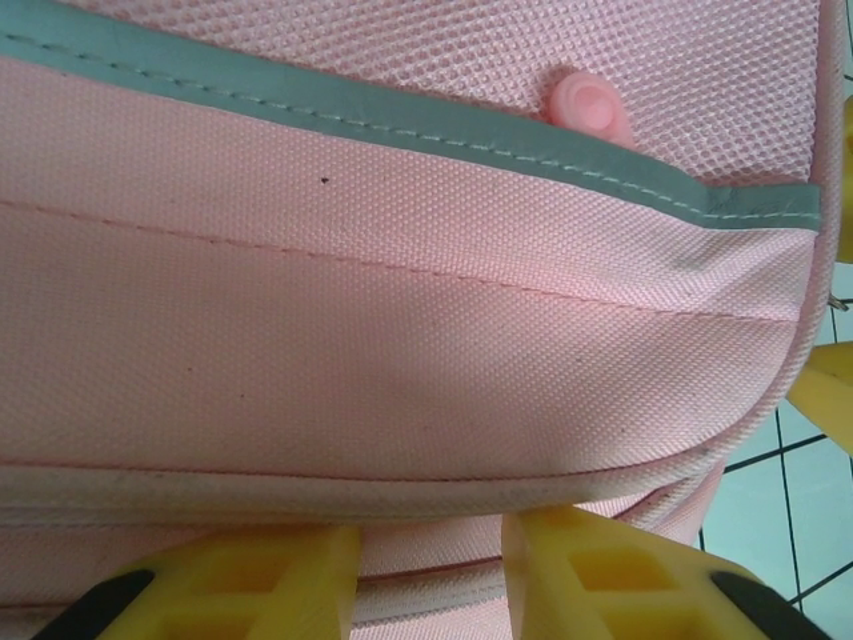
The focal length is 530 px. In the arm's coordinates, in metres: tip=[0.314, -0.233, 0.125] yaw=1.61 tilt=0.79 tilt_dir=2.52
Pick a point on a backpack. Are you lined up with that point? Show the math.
Backpack: at (321, 280)
Where the gripper would land if lowered vertically: (431, 515)
Error right in the picture ≈ -0.026 m
Error up in the picture ≈ 0.038 m
Picture right, in the arm's axes = (cos(yaw), sin(yaw)) = (cos(1.61), sin(1.61)) = (-0.039, 0.999)
Picture up, in the arm's axes = (-sin(yaw), cos(yaw)) = (-0.999, -0.039)
Move = error right × picture right + error up × picture up = -0.026 × (-0.039, 0.999) + 0.038 × (-0.999, -0.039) = (-0.037, -0.027) m
Target = tip + move = (0.314, -0.233) + (-0.037, -0.027) = (0.277, -0.260) m
Distance to move = √((-0.037)² + (-0.027)²) = 0.046 m
Lined up (within 0.02 m)? 0.046 ≥ 0.02, so no
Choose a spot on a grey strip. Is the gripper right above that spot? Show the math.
Grey strip: at (43, 32)
Where the gripper would land if lowered vertically: (431, 515)
Error right in the picture ≈ -0.062 m
Error up in the picture ≈ 0.066 m
Picture right, in the arm's axes = (cos(yaw), sin(yaw)) = (cos(1.61), sin(1.61)) = (-0.039, 0.999)
Picture up, in the arm's axes = (-sin(yaw), cos(yaw)) = (-0.999, -0.039)
Move = error right × picture right + error up × picture up = -0.062 × (-0.039, 0.999) + 0.066 × (-0.999, -0.039) = (-0.064, -0.065) m
Target = tip + move = (0.314, -0.233) + (-0.064, -0.065) = (0.250, -0.298) m
Distance to move = √((-0.064)² + (-0.065)²) = 0.091 m
Lined up (within 0.02 m)? 0.091 ≥ 0.02, so no
